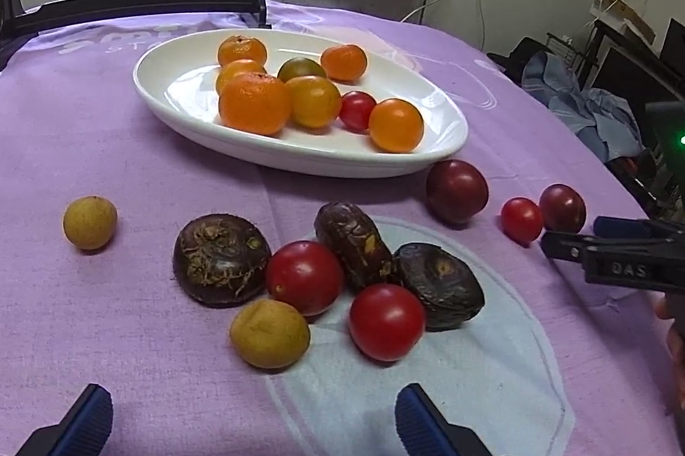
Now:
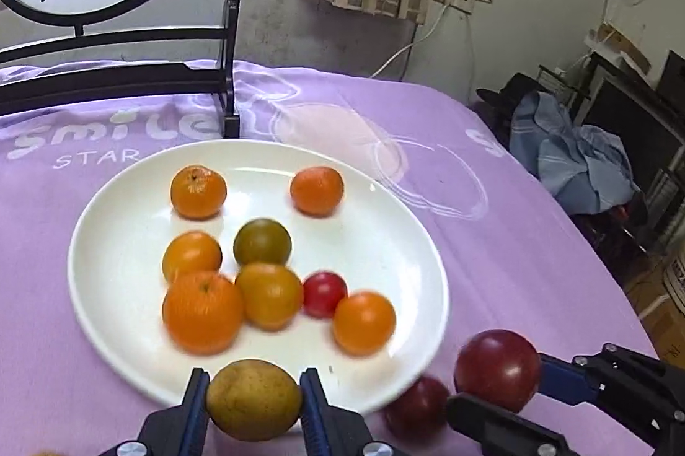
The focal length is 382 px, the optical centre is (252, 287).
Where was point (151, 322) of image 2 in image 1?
[206, 117]
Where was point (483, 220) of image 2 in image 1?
[492, 111]
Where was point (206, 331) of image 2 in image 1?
[259, 109]
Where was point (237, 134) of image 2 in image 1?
hidden
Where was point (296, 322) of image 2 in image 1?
[335, 131]
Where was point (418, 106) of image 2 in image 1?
[429, 39]
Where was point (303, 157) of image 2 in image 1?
[330, 44]
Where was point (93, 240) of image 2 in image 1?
[152, 73]
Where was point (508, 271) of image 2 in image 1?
[520, 146]
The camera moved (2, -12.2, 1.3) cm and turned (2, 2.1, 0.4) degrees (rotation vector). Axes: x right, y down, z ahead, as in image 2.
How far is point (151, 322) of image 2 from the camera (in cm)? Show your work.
Same point in image 1: (206, 117)
Lens distortion: too large to triangulate
Depth ≈ 22.6 cm
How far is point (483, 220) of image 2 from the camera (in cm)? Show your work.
Same point in image 1: (492, 111)
Lens distortion: too large to triangulate
Depth ≈ 34.5 cm
